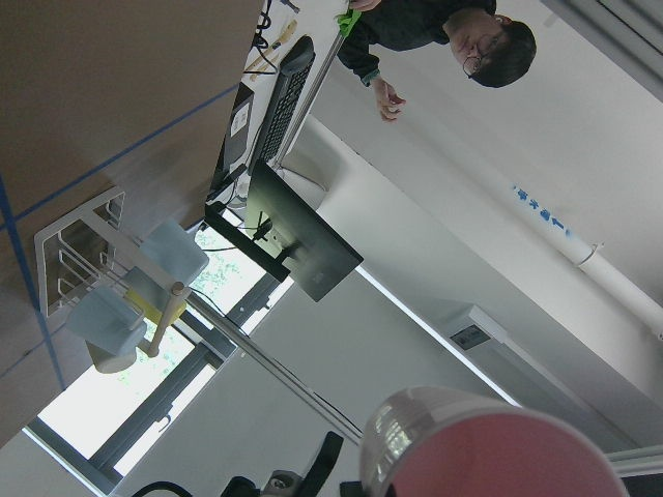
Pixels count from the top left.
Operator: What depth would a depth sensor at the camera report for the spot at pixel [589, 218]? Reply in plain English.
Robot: Somewhere near 8.9 feet.
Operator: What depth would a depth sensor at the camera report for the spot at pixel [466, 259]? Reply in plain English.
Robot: Somewhere near 8.0 feet.
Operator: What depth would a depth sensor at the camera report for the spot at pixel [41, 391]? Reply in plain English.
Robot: Somewhere near 3.4 feet.
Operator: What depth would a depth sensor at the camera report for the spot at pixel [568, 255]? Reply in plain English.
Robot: Somewhere near 8.1 feet.
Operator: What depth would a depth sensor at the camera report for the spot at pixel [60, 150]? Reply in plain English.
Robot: Somewhere near 1.7 feet.
